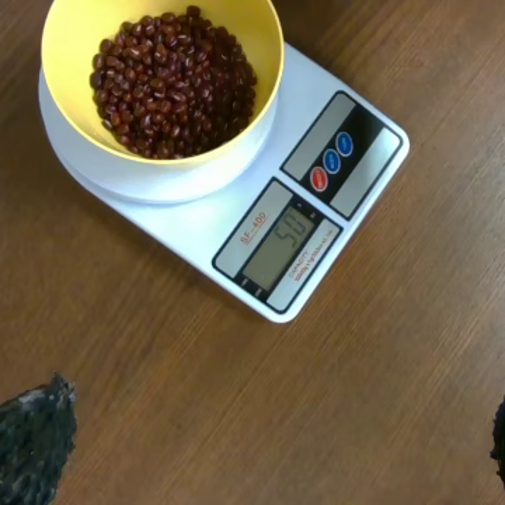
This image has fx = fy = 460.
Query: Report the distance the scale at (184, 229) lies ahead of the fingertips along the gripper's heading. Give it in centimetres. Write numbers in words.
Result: eighteen centimetres
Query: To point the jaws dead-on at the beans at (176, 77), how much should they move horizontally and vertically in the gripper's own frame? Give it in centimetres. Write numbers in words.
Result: left: seven centimetres, up: five centimetres
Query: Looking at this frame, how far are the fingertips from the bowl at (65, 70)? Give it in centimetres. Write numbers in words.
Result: twenty-three centimetres
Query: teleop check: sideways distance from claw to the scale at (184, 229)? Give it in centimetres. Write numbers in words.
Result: left: seven centimetres
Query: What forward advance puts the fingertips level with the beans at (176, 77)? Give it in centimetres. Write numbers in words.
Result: twenty-one centimetres
